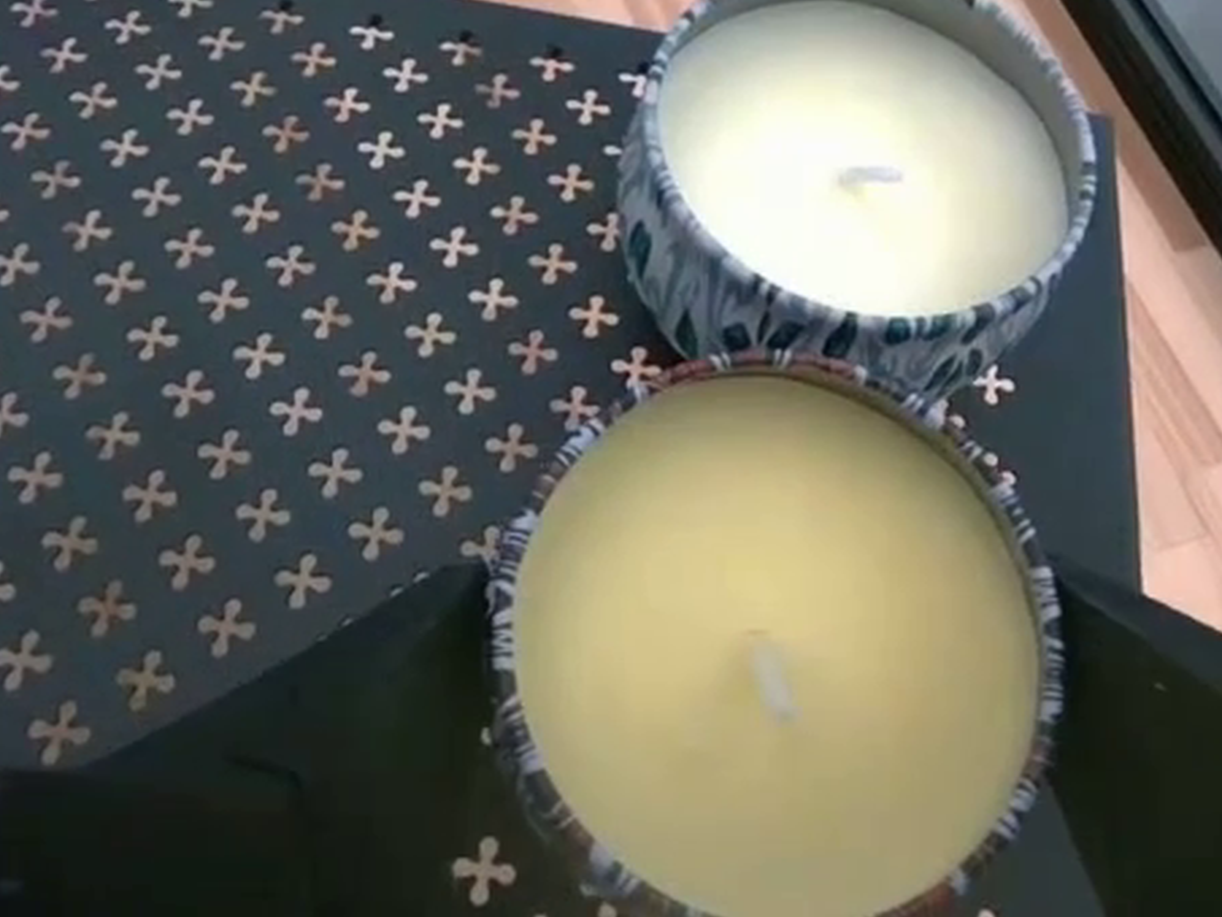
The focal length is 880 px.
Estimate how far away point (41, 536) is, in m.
0.12
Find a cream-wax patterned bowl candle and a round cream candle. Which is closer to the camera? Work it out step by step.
Cream-wax patterned bowl candle: at (777, 661), depth ≈ 8.8 cm
Round cream candle: at (863, 155), depth ≈ 11.2 cm
Comparison: 8.8 < 11.2
Closer to the camera: cream-wax patterned bowl candle
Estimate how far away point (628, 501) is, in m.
0.09
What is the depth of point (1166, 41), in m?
0.34
